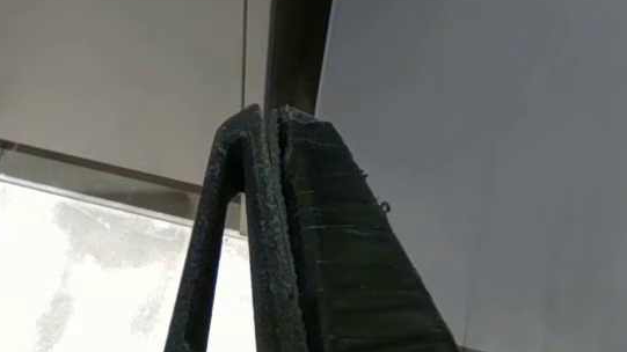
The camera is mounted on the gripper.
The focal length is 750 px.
### Any idea how far the spot at pixel (520, 222) is from the tiled floor @ (15, 345)? Answer in cm.
56.1

### Let me know the depth of the tiled floor @ (15, 345). Answer in cm.
80.7

### What is the direct line distance between the spot at pixel (624, 325) and the spot at pixel (166, 102)? Answer in cm.
45.9

### Report the depth value at the spot at pixel (99, 114). Answer in cm.
75.1

### Depth of the spot at pixel (166, 102) from the viewer? Answer in cm.
71.4

### How far from the camera would you say the spot at pixel (624, 325) is? Answer in cm.
69.0

